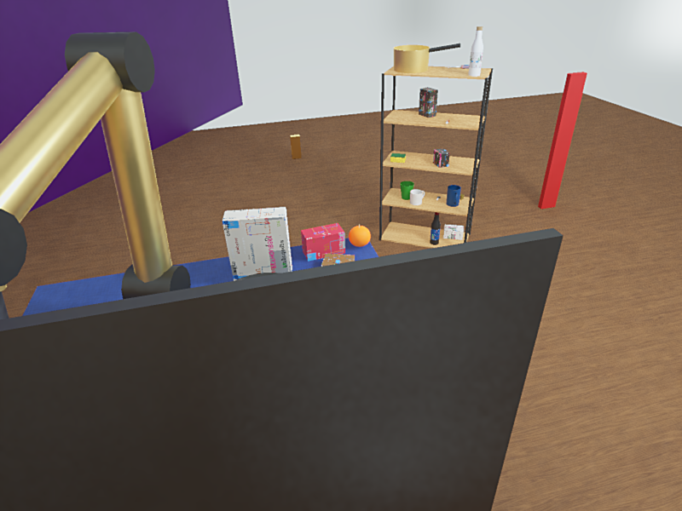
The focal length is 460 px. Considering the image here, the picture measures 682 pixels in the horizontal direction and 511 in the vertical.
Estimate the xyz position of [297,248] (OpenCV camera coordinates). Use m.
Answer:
(-0.136, -0.022, 1.437)

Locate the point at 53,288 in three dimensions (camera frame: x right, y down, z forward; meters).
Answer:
(-0.805, 0.092, 1.298)

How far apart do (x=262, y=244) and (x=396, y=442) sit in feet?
2.195

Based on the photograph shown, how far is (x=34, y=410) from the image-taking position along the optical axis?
517 millimetres

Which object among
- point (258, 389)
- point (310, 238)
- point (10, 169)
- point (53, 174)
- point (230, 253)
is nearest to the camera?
point (258, 389)

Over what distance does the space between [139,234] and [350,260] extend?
561mm

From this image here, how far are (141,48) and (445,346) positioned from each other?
0.802 meters

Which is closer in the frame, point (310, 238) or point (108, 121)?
point (108, 121)

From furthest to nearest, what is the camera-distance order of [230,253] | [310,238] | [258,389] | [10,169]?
[310,238], [230,253], [10,169], [258,389]

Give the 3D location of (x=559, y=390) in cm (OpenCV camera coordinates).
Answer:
(94.9, 58.7, 201.3)

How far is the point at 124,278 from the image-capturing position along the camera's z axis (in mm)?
1080

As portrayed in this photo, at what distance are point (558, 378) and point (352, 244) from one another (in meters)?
1.282

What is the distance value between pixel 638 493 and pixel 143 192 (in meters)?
1.862

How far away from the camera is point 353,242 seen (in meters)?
1.407

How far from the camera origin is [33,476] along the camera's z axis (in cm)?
56.8

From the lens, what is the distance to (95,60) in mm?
849

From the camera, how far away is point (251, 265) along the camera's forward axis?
1259 mm

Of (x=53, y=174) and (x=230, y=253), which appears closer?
(x=53, y=174)

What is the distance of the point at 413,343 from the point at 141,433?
361mm

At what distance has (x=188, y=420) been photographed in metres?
0.583

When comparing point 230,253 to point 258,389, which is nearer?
point 258,389

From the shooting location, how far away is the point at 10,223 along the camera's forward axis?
0.651 m

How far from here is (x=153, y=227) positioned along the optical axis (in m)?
1.029
